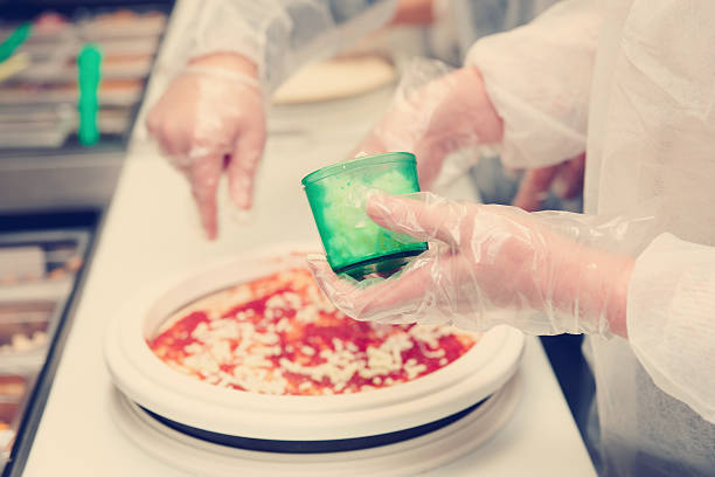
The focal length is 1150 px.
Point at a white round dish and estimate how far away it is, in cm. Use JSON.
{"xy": [287, 409], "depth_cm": 87.0}
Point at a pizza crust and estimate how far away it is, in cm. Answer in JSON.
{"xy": [335, 80], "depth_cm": 165.2}
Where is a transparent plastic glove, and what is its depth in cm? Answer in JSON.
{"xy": [493, 269], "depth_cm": 80.8}
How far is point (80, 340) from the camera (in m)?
1.049
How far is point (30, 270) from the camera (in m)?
1.277
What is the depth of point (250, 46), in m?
1.183
